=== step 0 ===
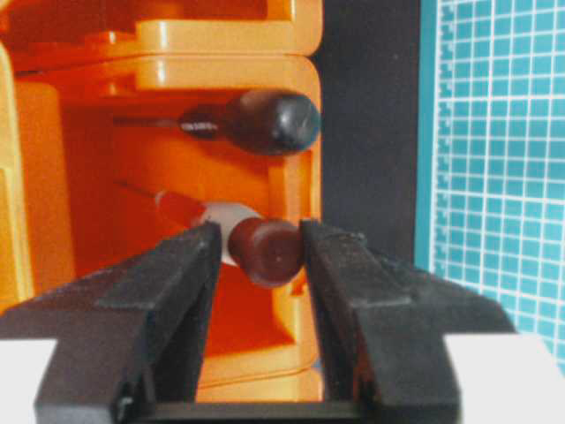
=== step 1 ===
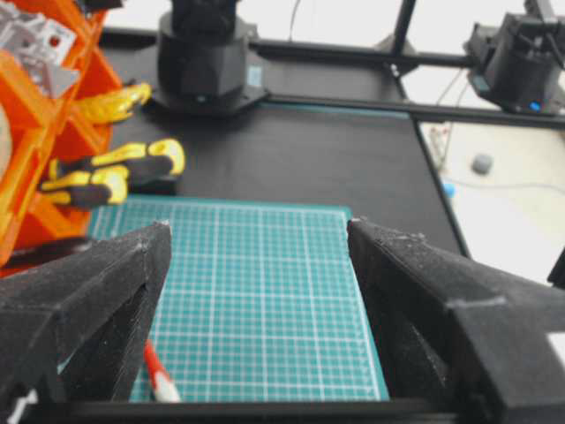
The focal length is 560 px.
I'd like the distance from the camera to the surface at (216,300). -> ~541 millimeters
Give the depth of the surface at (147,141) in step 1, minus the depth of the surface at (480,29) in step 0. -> 512 millimeters
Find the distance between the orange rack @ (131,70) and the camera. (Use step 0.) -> ~169 millimeters
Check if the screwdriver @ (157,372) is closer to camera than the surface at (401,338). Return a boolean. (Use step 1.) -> False
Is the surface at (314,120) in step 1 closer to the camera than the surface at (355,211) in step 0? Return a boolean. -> False
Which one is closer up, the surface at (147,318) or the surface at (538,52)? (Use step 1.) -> The surface at (147,318)
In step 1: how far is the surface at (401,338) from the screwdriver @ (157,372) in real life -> ~381 millimeters
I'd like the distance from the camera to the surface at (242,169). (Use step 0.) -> ~235 millimeters
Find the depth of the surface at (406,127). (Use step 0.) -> ~321 millimeters
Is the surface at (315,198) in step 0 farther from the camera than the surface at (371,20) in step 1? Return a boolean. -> False
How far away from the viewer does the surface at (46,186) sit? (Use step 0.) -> ~145 millimeters
